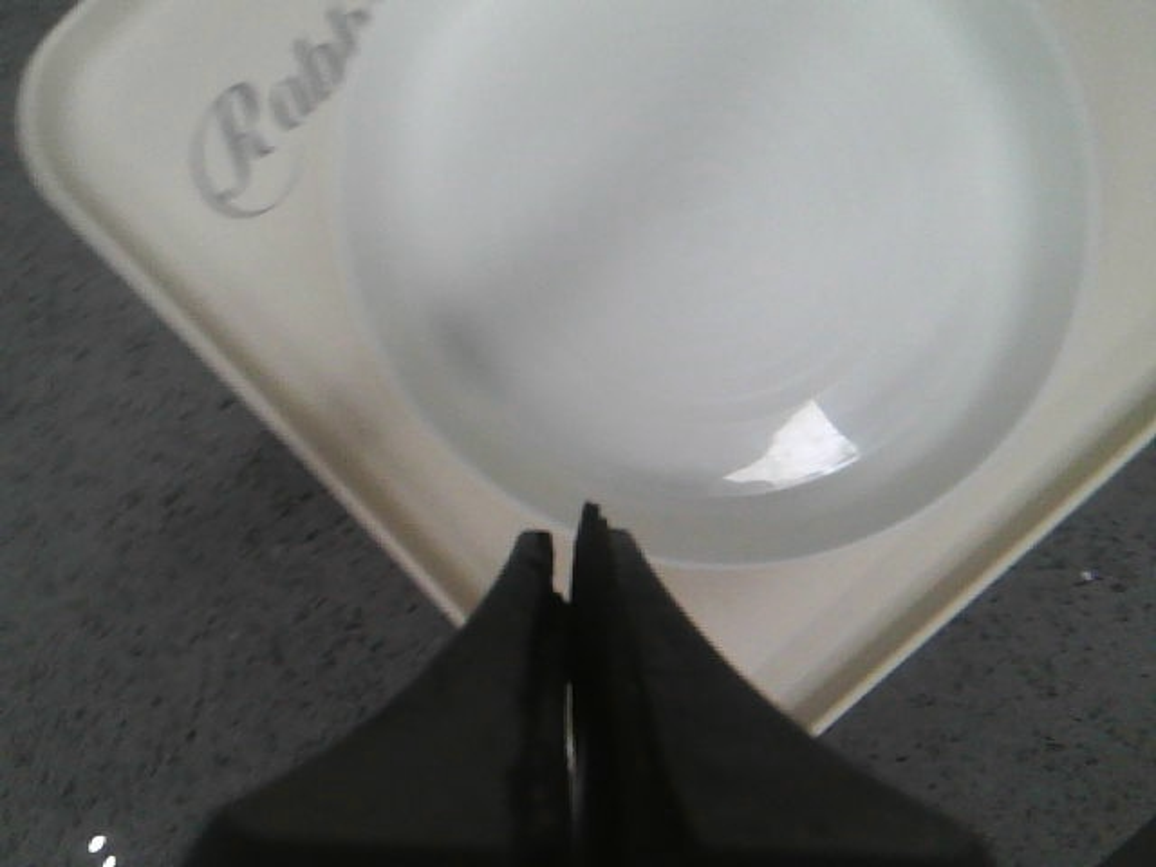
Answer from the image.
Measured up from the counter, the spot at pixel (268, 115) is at 0cm.
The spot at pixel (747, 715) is 16cm above the counter.
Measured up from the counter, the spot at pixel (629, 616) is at 14cm.
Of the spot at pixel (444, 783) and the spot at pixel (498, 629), the spot at pixel (444, 783) is higher.
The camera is 24cm above the counter.
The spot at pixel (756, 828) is 18cm above the counter.
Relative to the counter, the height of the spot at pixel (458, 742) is 17cm.
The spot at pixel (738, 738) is 16cm above the counter.
